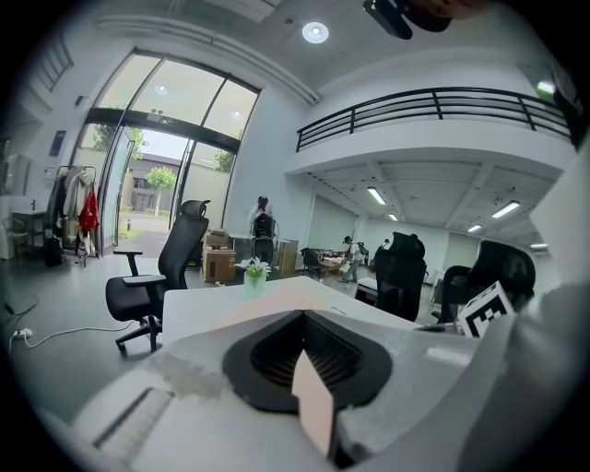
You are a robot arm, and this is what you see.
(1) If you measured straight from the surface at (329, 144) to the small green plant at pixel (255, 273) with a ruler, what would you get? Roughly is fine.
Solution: Estimated: 2.6 meters.
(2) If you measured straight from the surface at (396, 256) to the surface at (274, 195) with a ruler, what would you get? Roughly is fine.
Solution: Estimated: 2.7 meters.
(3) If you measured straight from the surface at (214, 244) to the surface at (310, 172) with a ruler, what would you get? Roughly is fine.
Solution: Estimated: 2.7 meters.
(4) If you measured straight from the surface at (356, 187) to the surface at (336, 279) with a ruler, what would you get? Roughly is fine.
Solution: Estimated: 2.6 meters.
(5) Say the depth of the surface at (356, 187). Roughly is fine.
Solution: I'd say 3.5 meters.
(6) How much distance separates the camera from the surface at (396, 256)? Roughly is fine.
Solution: I'd say 0.8 meters.
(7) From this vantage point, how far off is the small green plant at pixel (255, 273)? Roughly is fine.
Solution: The small green plant at pixel (255, 273) sits about 0.4 meters away.
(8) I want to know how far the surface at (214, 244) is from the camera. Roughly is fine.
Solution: The camera is 2.1 meters from the surface at (214, 244).
